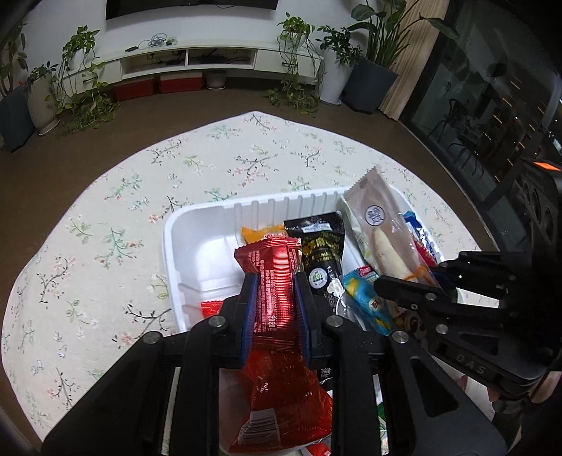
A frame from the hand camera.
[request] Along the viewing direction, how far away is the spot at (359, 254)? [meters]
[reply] 0.241 meters
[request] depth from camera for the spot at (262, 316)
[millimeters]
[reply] 114 millimeters
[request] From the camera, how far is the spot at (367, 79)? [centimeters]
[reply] 154.3 centimeters
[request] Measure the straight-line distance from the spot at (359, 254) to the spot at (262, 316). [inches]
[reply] 6.6 inches
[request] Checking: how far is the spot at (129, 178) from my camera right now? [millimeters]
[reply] 238 millimeters
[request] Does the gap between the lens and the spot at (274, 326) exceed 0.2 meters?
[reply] Nope
